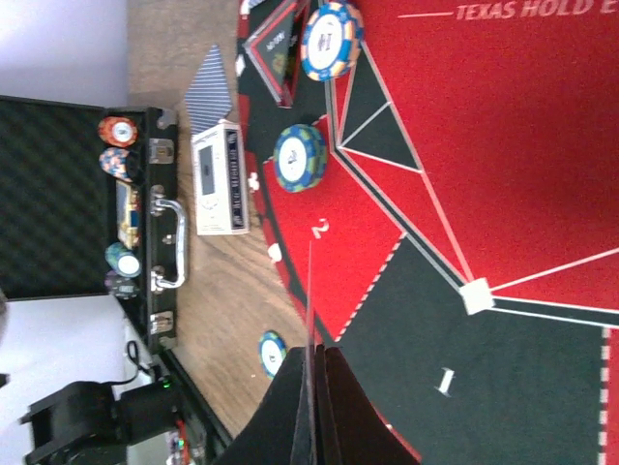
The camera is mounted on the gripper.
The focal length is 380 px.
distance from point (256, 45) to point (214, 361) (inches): 12
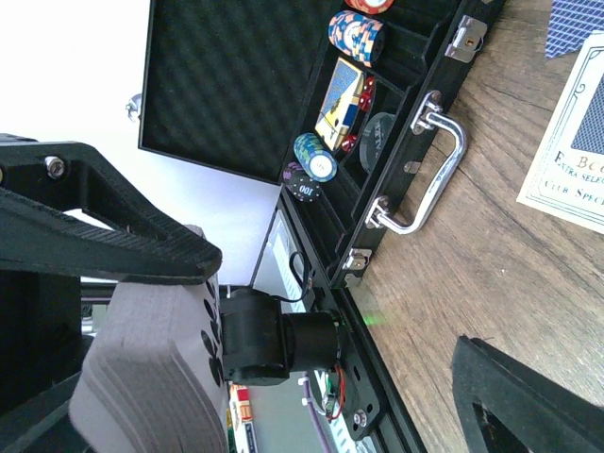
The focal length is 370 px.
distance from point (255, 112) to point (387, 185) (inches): 10
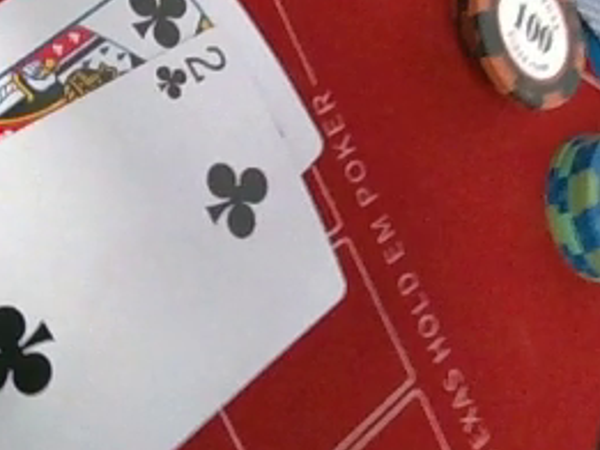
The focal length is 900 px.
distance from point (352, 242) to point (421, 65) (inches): 2
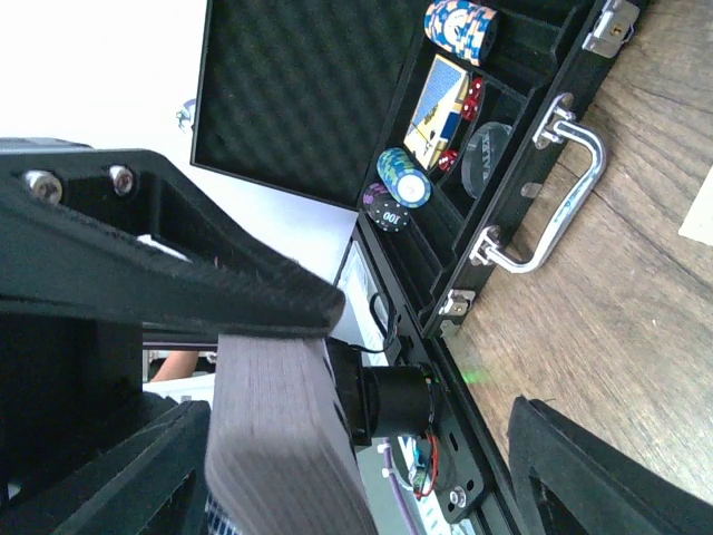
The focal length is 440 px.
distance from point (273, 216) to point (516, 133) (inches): 16
